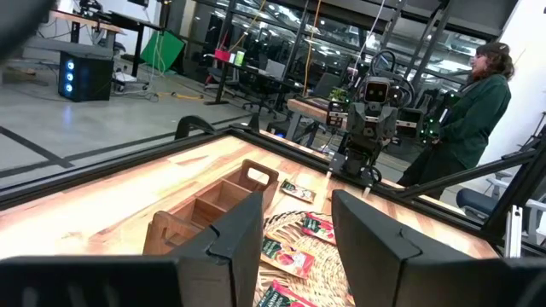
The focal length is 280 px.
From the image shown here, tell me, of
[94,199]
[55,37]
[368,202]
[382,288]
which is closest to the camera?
[382,288]

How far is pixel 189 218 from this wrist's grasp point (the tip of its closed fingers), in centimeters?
28.4

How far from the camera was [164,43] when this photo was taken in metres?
3.917

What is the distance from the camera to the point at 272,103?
4140mm

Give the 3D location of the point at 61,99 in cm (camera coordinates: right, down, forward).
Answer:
(-233.1, -62.9, 300.4)

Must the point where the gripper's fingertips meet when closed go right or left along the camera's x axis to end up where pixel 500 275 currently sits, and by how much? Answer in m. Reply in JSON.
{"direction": "right", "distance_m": 0.020}

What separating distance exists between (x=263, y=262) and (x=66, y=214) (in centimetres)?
24.8

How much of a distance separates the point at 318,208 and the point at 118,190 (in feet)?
1.167

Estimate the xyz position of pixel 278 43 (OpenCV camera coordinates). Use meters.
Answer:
(0.062, -1.629, 3.987)

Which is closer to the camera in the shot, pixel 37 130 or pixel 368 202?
pixel 368 202

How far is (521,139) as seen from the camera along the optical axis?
11.622 ft

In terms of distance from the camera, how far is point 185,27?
4.353 meters

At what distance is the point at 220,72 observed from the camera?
4312 millimetres

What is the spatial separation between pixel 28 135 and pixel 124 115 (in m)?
1.055

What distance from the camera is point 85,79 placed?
3.082 m

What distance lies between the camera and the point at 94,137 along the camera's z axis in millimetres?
2419

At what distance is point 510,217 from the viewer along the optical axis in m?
0.637

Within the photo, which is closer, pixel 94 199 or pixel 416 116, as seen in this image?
pixel 94 199

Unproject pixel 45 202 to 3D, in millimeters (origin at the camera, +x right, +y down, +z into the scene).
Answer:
(-285, 57, 341)

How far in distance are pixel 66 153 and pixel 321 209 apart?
223.3 cm

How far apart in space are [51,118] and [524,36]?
5.368 meters

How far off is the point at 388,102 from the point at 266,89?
3.668m

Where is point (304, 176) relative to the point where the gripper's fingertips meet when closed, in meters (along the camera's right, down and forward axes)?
(0.066, 0.032, 0.581)

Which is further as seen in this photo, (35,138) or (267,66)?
(267,66)

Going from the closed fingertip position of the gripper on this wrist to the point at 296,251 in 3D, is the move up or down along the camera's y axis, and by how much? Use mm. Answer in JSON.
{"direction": "down", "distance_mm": 115}

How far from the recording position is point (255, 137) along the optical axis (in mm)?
829

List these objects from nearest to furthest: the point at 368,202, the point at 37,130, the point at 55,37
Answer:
the point at 368,202 < the point at 37,130 < the point at 55,37
